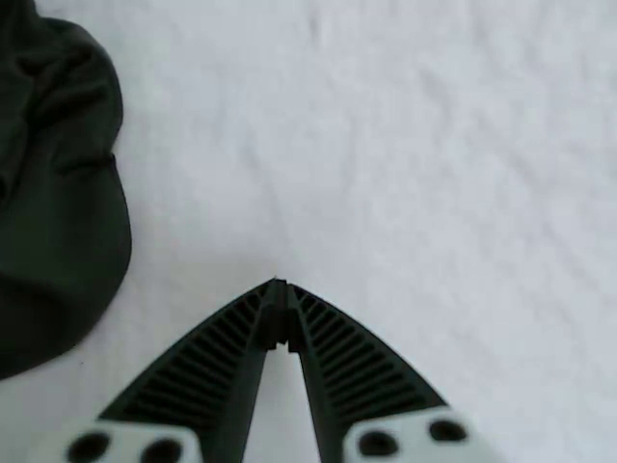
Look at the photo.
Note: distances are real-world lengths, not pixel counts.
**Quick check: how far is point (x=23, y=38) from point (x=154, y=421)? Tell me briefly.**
The estimated distance from point (x=154, y=421) to point (x=23, y=38) is 11.9 centimetres.

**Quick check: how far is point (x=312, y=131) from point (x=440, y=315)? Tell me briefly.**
The estimated distance from point (x=440, y=315) to point (x=312, y=131) is 6.8 centimetres.

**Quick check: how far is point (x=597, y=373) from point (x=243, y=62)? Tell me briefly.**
The estimated distance from point (x=243, y=62) to point (x=597, y=373) is 14.0 centimetres.

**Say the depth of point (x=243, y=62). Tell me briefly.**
The distance between the lens and point (x=243, y=62) is 13.6 centimetres.

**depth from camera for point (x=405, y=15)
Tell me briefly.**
Point (x=405, y=15) sits 13.0 centimetres from the camera.

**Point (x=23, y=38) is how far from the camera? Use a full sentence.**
From the viewpoint of this photo, point (x=23, y=38) is 13.0 centimetres away.

